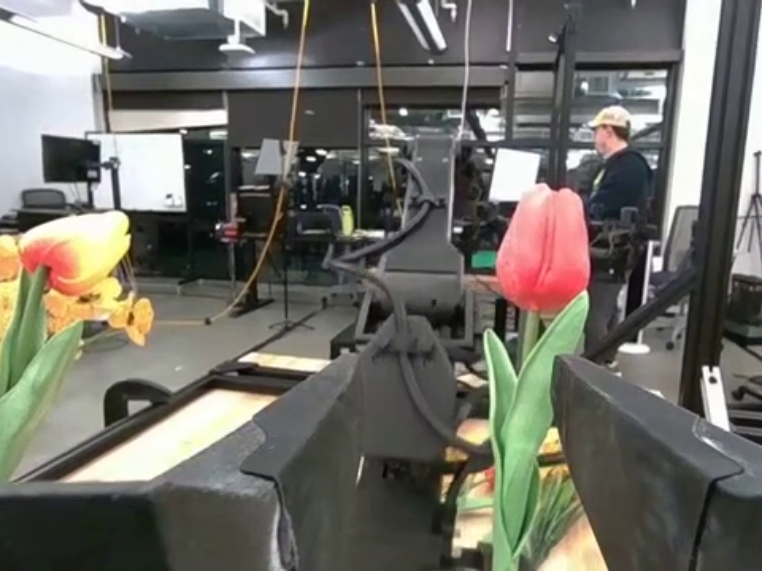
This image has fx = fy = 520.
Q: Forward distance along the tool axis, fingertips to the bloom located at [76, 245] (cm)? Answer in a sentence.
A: The along-axis distance from the fingertips to the bloom located at [76, 245] works out to 11.7 cm.
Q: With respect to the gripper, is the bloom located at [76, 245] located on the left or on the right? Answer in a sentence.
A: Compared with the jaws, the bloom located at [76, 245] is off to the left.
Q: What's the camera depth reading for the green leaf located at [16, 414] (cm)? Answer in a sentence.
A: The range from the camera to the green leaf located at [16, 414] is 20.4 cm.
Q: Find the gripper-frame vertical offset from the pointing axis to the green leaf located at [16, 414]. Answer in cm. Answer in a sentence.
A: In the gripper's frame, the vertical correction needed to align with the green leaf located at [16, 414] is 6.1 cm down.
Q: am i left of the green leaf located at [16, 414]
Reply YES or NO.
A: NO
